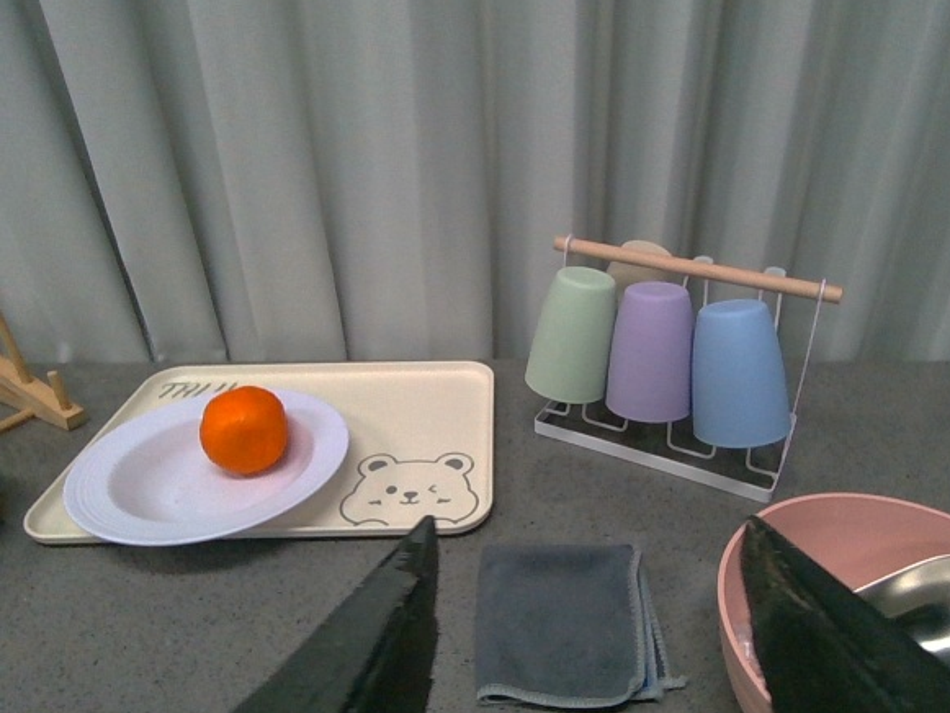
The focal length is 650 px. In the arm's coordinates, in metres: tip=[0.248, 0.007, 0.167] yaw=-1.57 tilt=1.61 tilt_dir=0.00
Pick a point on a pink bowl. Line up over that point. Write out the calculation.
Pink bowl: at (862, 537)
Going straight down, the gripper lands: below the picture
Offset right in the picture ≈ 0.209 m
Offset up in the picture ≈ 0.252 m
Picture right, in the arm's axes = (cos(yaw), sin(yaw)) = (cos(-1.57), sin(-1.57)) = (0.001, -1.000)
Picture up, in the arm's axes = (-sin(yaw), cos(yaw)) = (1.000, 0.001)
Move = offset right · picture right + offset up · picture up = 0.209 · (0.001, -1.000) + 0.252 · (1.000, 0.001) = (0.252, -0.209) m
New position = tip + move = (0.248, 0.007) + (0.252, -0.209) = (0.500, -0.202) m
Length of the move = √(0.252² + (-0.209)²) = 0.327 m
Already lined up (within 0.02 m)? 0.327 ≥ 0.02, so no
